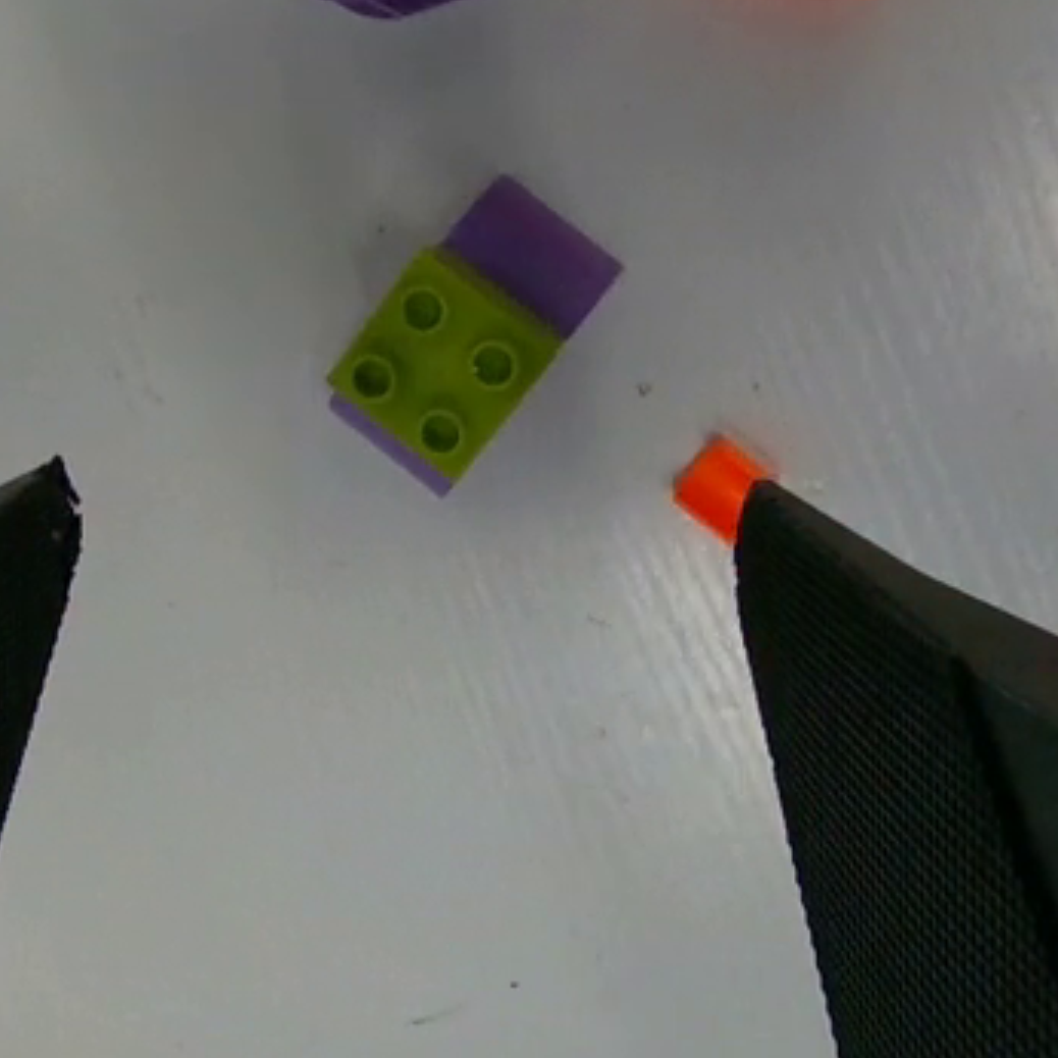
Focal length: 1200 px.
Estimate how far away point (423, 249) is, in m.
0.249
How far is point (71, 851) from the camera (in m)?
0.295
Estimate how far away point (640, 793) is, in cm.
26.3
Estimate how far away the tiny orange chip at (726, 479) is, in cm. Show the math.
Physical size ≈ 1.8 cm
Endpoints: (695, 522), (748, 451)
Size in pixels = √((748 - 695)² + (522 - 451)²) = 89 px
Distance = focal length · physical size / size in pixels = 1200 · 1.8 / 89 = 24.3 cm
